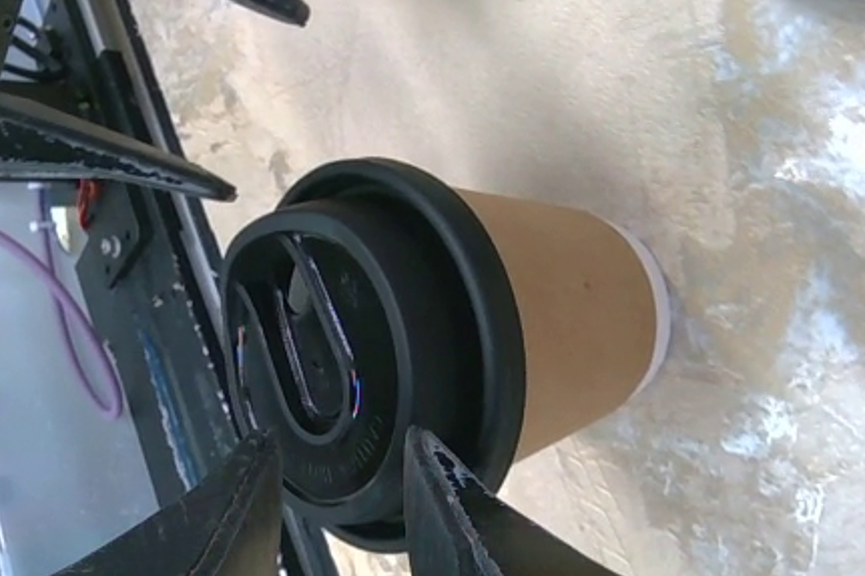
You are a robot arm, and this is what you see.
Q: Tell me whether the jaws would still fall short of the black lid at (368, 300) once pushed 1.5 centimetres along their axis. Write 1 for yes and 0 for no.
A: 1
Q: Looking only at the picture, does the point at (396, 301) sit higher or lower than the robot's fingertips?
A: higher
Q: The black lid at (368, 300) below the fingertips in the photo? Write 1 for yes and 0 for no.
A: 0
